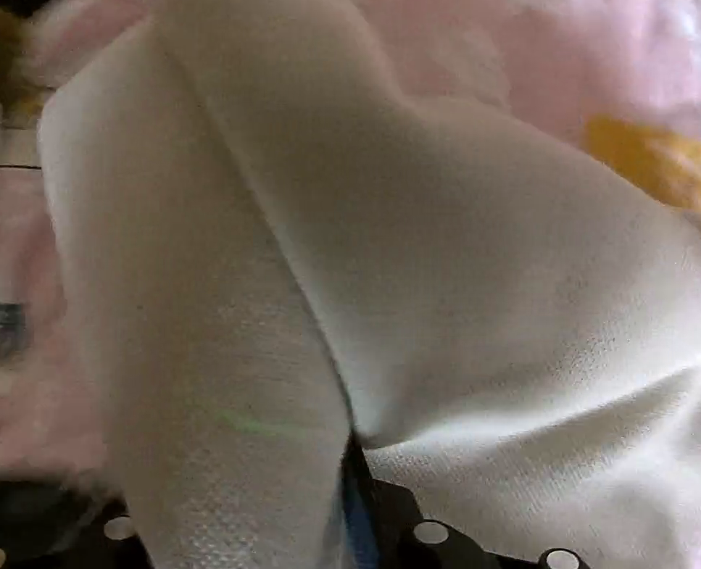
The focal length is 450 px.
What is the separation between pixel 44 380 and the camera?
387 millimetres

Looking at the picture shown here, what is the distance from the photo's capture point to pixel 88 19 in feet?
1.462

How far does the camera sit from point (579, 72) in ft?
0.783

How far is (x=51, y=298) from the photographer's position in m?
0.407

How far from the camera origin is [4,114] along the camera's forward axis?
44.0 cm

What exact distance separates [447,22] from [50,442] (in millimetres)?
528

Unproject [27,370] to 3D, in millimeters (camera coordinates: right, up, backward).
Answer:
(-362, -89, -403)

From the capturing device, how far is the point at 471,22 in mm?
281

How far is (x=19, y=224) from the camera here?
0.441 m

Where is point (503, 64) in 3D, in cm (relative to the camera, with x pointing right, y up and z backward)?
(10.7, 14.8, -26.2)

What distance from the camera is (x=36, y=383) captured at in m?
0.391

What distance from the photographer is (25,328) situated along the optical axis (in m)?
0.416

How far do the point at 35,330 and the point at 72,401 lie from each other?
4.68 inches

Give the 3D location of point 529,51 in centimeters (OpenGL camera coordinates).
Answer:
(12.7, 16.0, -25.7)
